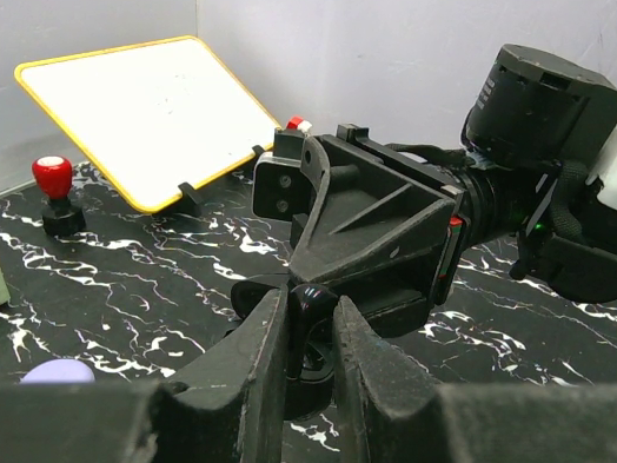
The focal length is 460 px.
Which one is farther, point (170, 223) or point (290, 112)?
point (290, 112)

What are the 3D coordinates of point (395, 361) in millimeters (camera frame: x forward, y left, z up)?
(90, -17, -26)

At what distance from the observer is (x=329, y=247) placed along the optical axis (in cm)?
18.8

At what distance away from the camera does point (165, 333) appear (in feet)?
1.259

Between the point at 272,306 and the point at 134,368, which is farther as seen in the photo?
the point at 134,368

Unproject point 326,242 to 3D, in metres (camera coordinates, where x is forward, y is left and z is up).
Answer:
(0.192, -0.008, -0.005)

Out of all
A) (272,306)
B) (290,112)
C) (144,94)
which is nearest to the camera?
(272,306)

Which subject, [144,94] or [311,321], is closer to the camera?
[311,321]

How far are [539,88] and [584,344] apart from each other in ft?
0.948

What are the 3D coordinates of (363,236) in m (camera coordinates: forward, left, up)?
(0.199, -0.024, -0.002)

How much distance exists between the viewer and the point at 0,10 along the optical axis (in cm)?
51.1

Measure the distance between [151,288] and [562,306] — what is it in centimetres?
40.8

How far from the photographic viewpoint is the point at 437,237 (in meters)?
0.205

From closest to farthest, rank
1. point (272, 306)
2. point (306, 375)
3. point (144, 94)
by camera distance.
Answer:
1. point (272, 306)
2. point (306, 375)
3. point (144, 94)

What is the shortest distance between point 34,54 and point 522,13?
1.893ft

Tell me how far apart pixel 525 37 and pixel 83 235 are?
1.797ft

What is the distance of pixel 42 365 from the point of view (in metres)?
0.319

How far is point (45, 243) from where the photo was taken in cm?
47.1

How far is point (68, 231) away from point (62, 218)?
1.5 cm

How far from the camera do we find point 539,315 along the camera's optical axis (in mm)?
448

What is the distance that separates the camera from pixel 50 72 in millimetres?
508

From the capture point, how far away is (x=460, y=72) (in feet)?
1.943

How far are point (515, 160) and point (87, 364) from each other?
1.085 ft
